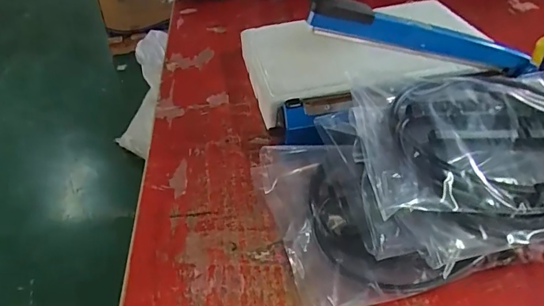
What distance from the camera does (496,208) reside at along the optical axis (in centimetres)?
49.1

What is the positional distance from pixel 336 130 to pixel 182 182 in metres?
0.243

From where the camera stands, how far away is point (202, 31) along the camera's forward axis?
1.064 meters

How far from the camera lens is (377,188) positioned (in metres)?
0.507

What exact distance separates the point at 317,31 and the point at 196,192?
0.951 feet

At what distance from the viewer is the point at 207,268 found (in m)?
0.529

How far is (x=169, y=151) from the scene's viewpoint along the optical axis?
2.291 feet

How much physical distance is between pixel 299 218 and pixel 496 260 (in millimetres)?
231

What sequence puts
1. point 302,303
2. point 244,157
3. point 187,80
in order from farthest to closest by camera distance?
point 187,80
point 244,157
point 302,303

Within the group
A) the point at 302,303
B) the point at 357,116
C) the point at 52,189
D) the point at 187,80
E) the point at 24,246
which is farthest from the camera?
the point at 52,189

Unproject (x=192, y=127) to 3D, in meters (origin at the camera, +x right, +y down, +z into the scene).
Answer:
(-0.144, -0.047, 0.745)

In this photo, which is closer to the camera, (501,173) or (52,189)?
(501,173)

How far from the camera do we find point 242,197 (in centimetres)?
62.1

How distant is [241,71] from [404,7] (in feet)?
1.310

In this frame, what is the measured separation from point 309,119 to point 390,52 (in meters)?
0.169

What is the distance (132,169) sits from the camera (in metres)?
1.740

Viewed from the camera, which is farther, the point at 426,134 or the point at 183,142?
the point at 183,142

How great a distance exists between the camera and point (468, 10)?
124.6cm

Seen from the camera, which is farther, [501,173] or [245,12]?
[245,12]

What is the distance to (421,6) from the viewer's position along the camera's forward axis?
0.973 meters

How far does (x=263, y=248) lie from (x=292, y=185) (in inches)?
4.07

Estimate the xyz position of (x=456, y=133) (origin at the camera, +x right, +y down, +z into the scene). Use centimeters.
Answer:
(22.9, -2.4, 55.2)

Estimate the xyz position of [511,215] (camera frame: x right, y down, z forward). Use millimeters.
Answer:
(262, 68, 493)
